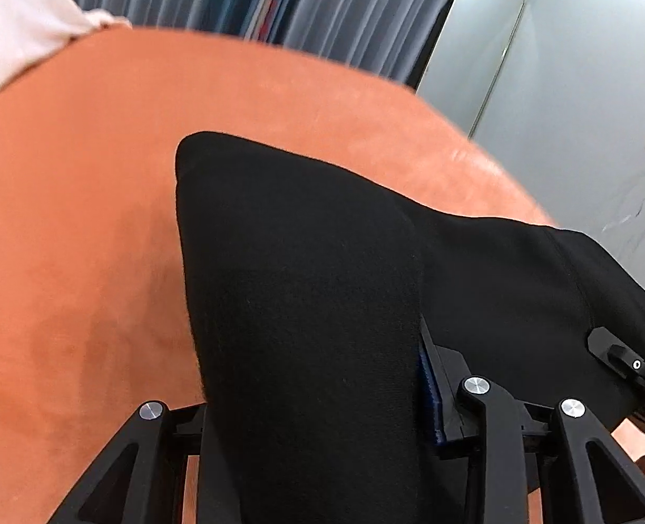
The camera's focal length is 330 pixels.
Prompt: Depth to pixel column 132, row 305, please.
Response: Somewhere near 18.4 cm.

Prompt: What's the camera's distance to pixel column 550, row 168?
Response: 133.3 cm, roughly.

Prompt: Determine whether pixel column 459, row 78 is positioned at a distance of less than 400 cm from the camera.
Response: yes

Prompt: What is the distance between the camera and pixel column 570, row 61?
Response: The camera is 113.2 cm from pixel column 570, row 61.

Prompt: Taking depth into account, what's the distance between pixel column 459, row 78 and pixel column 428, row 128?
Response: Approximately 156.1 cm.

